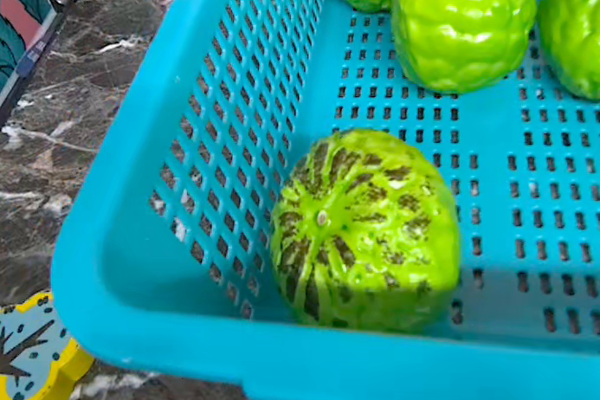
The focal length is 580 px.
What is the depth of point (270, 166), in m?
0.269
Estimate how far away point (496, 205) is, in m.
0.267
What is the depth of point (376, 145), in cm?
20.9
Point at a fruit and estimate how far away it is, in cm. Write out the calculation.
Location: (365, 231)
Opposite edges: (272, 224), (459, 234)
Apparent size = √((459 - 272)² + (234 - 224)²) = 187 px
Actual size ≈ 6.6 cm
Depth = focal length · actual size / apparent size = 580 · 6.6 / 187 = 20.5 cm
